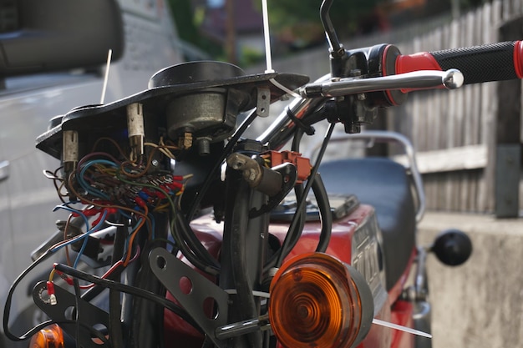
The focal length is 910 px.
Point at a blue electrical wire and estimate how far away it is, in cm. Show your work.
Position in the image: (87, 239)
Edge pixels: (73, 267), (106, 210)
Size in pixels = sqrt((106 - 73)^2 + (267 - 210)^2) = 66 px
Actual size: about 6.7 cm
Depth = focal length * actual size / size in pixels = 910 * 6.7 / 66 = 92.4 cm
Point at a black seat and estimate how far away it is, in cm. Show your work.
Position in the image: (384, 200)
Edge pixels: (352, 158), (409, 257)
Size in pixels = sqrt((409 - 352)^2 + (257 - 158)^2) = 114 px
Actual size: about 19.2 cm
Depth = focal length * actual size / size in pixels = 910 * 19.2 / 114 = 153.3 cm
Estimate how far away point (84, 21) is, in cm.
140.8
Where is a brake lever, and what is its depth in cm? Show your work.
Position in the image: (384, 83)
Edge pixels: (299, 91), (463, 78)
Size in pixels = sqrt((463 - 299)^2 + (91 - 78)^2) = 165 px
Actual size: about 15.4 cm
Depth = focal length * actual size / size in pixels = 910 * 15.4 / 165 = 84.9 cm
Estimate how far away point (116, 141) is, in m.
0.92
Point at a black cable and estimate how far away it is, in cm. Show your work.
Position in the image: (129, 290)
Edge pixels: (56, 265), (201, 330)
Size in pixels = sqrt((201 - 56)^2 + (330 - 265)^2) = 159 px
Actual size: about 15.7 cm
Depth = focal length * actual size / size in pixels = 910 * 15.7 / 159 = 89.9 cm
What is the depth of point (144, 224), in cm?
97.4
